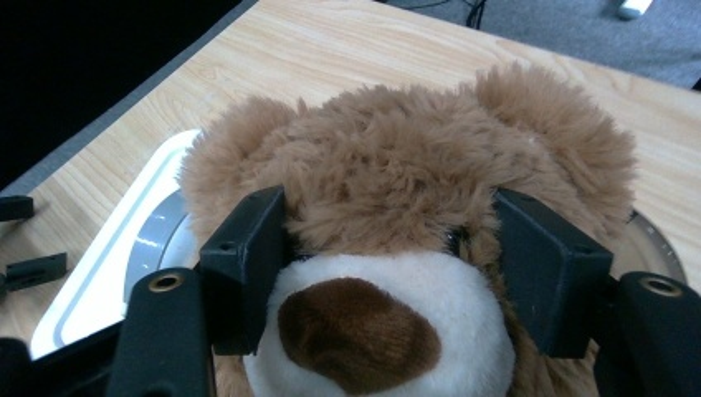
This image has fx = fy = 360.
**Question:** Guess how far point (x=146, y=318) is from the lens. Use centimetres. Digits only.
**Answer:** 5.9

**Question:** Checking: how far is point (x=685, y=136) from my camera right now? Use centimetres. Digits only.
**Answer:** 28.0

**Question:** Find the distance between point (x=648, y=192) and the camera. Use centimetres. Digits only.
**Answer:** 26.4

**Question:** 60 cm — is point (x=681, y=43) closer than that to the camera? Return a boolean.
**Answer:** False

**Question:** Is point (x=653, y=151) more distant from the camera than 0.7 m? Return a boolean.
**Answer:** False

